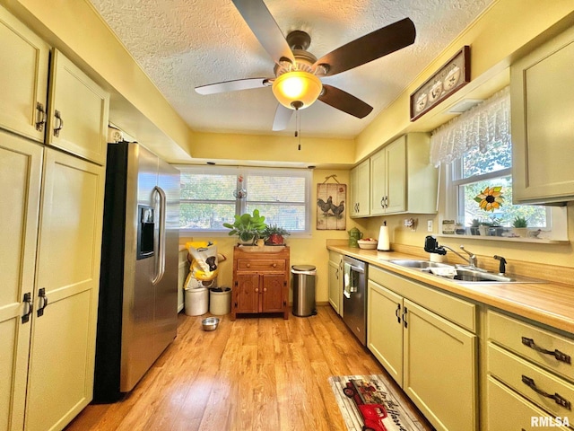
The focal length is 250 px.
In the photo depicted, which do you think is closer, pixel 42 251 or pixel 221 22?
pixel 42 251

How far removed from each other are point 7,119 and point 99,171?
1.94 ft

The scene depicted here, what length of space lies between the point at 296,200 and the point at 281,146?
0.84m

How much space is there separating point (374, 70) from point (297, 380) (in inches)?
97.5

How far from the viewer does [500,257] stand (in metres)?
1.62

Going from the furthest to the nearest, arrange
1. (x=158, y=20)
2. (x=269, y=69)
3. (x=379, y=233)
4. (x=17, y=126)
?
(x=379, y=233) > (x=269, y=69) > (x=158, y=20) > (x=17, y=126)

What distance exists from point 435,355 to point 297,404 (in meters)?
0.94

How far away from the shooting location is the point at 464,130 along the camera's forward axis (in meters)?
1.91

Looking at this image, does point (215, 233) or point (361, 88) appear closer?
point (361, 88)

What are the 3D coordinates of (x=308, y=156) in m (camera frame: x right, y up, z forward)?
(0.30, 0.81, 3.51)

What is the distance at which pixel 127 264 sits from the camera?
5.59 ft

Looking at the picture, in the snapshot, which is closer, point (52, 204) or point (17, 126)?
point (17, 126)

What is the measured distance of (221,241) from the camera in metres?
3.75

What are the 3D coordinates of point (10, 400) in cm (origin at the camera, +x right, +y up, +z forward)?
(-120, -80, 110)

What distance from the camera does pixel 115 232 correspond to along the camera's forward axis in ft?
5.57

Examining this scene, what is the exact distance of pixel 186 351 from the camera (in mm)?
2381

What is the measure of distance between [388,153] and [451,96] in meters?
1.02

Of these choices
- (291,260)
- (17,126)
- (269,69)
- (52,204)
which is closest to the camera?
(17,126)

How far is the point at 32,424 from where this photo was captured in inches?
47.3

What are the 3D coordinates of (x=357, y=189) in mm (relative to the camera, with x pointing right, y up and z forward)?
(999, 376, 3598)

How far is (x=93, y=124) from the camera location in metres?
1.55

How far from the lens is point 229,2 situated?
4.56 ft

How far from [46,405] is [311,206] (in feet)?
10.6
